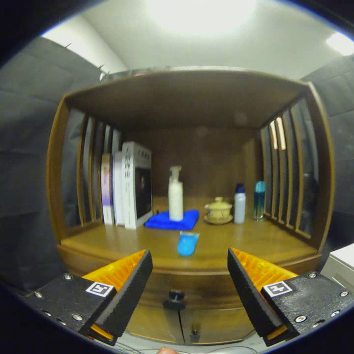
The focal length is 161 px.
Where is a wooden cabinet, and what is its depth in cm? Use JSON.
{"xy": [190, 275], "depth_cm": 21.1}
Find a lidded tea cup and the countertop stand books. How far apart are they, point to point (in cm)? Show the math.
Lidded tea cup: pixel (219, 210), depth ~ 44.4 cm
Countertop stand books: pixel (128, 184), depth ~ 40.5 cm
Difference across the image ~ 25.8 cm
Depth difference = 44.4 - 40.5 = 3.9 cm
Distance = sqrt(difference across the image**2 + depth difference**2) = sqrt(25.8**2 + 3.9**2) = 26.1 cm
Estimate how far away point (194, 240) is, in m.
0.29
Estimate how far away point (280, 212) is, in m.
0.40
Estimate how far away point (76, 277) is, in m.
0.06
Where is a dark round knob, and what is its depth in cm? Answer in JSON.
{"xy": [175, 296], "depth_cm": 20.5}
